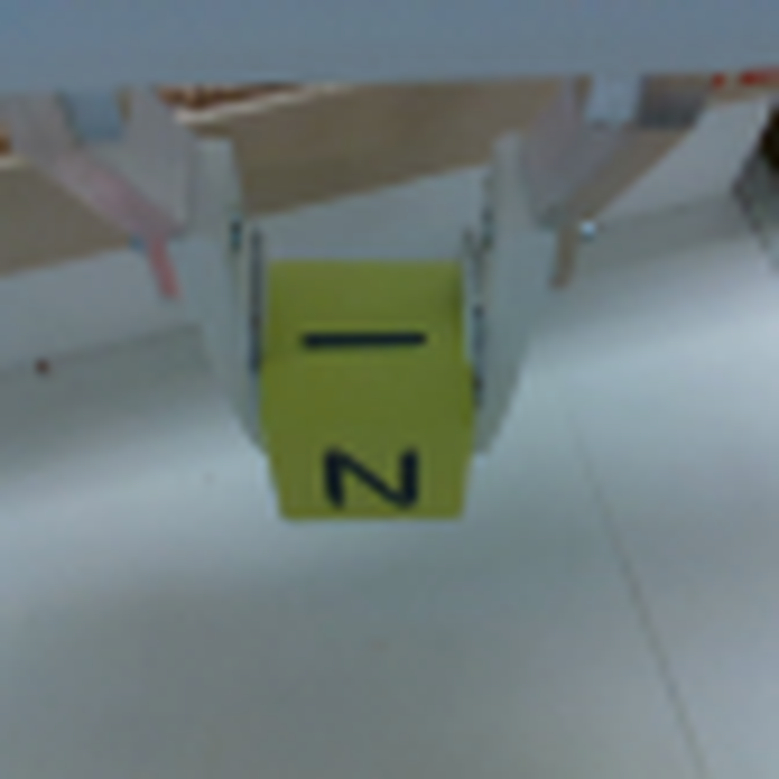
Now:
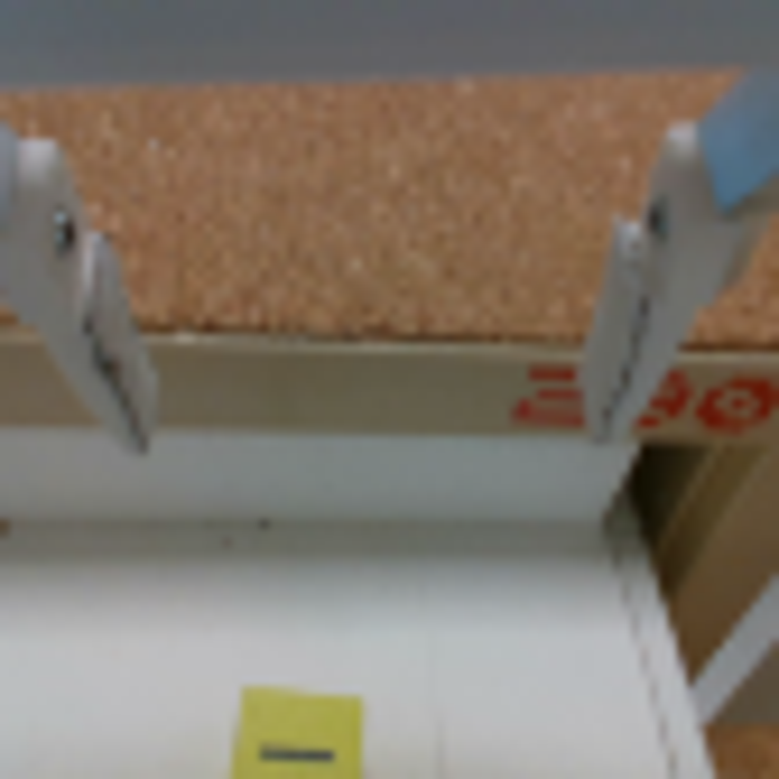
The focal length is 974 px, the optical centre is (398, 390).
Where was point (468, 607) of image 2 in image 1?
[602, 329]
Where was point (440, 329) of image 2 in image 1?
out of view
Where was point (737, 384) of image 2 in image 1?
out of view
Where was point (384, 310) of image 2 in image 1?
out of view
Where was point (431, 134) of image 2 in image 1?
out of view
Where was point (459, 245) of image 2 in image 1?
out of view
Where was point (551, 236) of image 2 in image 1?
out of view
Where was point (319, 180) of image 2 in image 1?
out of view
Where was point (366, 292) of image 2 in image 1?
out of view
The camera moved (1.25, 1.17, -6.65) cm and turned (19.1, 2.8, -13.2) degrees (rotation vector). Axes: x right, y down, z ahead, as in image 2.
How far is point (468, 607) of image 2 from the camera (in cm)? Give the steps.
Same point in image 1: (602, 329)
Lens distortion: small
Without the rotation = (602, 329) rotated by (-19.1, -2.8, 13.2) degrees = (531, 702)
Disparity in y = 702 − 607 = 95 px
Pixels from centre = 702 − 390 = 312 px
Depth = (focal length × move down − pixels from centre × move ahead) / disparity = (974 × 1.17 − 312 × (-6.65)) / 95 = (1139.58 − (-2074.8)) / 95 = 3214.38 / 95 = 33.8 cm
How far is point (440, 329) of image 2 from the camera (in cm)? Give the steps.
Same point in image 1: out of view, so can't triangulate
Estimated depth ≈ 27.1 cm
